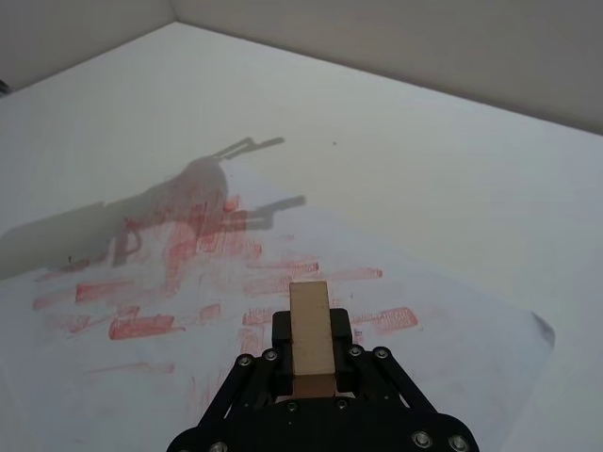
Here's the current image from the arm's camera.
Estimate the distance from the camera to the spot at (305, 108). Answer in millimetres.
347 millimeters
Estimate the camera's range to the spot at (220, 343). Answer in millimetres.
203 millimeters
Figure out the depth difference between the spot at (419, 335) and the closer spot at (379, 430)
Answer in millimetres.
89 millimeters
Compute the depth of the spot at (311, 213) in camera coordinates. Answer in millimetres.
259 millimeters
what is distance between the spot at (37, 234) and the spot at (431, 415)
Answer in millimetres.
310 millimeters
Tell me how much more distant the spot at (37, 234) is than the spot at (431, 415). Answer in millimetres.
185 millimeters
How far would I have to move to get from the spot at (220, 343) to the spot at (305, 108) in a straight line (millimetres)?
232 millimeters
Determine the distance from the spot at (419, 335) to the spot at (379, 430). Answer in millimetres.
97 millimeters
